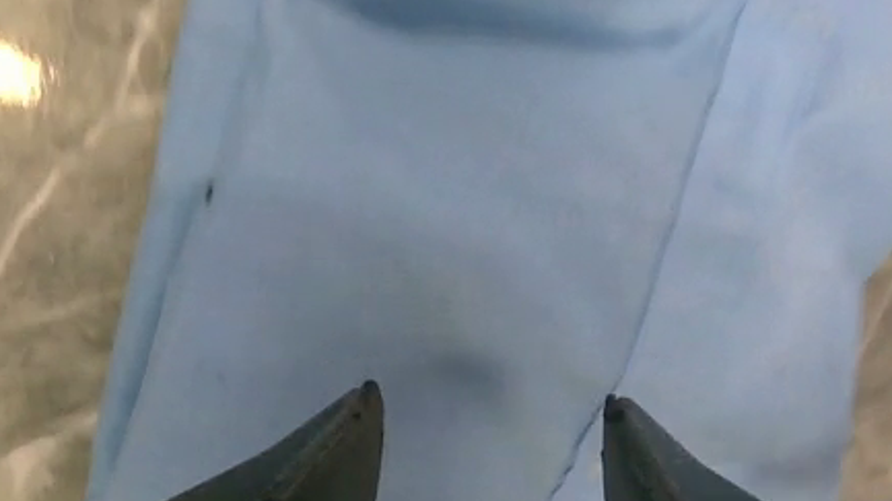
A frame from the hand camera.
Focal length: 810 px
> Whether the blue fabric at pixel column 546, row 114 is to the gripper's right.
yes
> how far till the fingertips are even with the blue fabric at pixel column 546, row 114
11.8 cm
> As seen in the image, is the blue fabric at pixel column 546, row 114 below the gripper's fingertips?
no
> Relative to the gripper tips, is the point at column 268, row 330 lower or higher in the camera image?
higher
